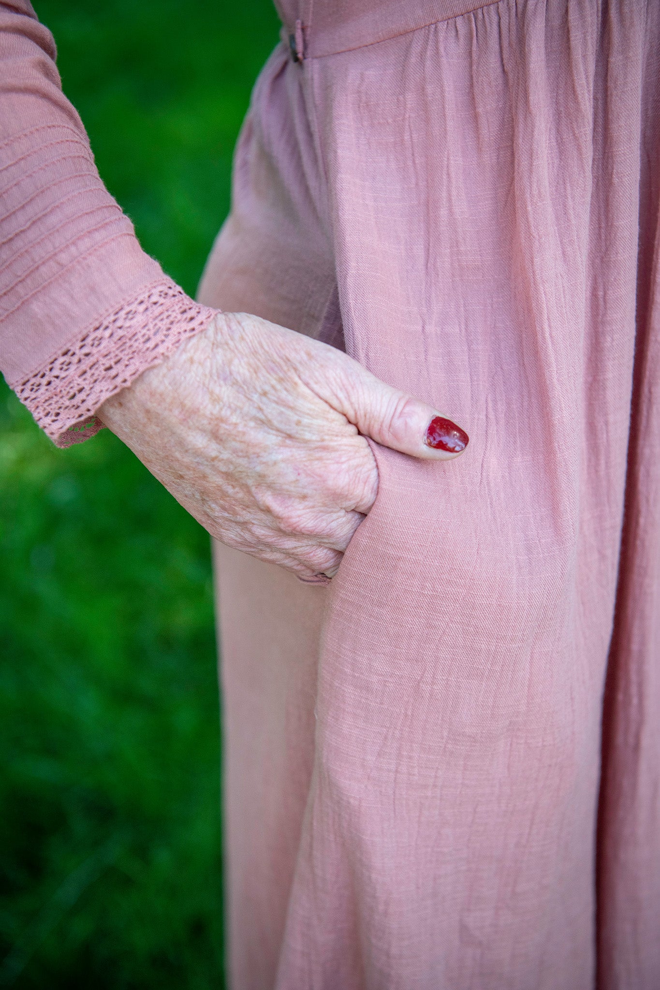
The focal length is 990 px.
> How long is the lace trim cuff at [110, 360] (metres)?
0.078 metres
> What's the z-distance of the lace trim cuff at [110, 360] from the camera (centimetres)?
39.2 centimetres
